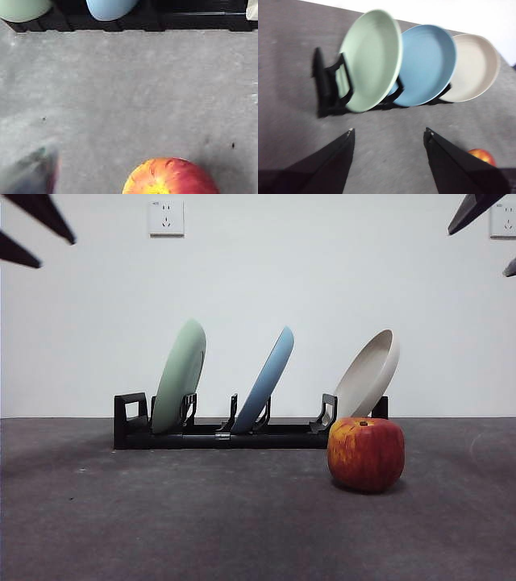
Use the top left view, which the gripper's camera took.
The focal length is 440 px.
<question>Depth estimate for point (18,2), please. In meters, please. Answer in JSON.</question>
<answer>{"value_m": 0.475}</answer>
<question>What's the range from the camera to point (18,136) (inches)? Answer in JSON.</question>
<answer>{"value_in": 19.4}</answer>
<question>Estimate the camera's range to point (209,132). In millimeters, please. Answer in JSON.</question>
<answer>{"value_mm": 382}</answer>
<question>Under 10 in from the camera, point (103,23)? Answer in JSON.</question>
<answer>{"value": false}</answer>
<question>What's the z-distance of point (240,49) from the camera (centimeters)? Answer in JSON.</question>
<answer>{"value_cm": 40.8}</answer>
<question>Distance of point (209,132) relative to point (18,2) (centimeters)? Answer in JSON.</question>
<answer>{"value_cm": 24.2}</answer>
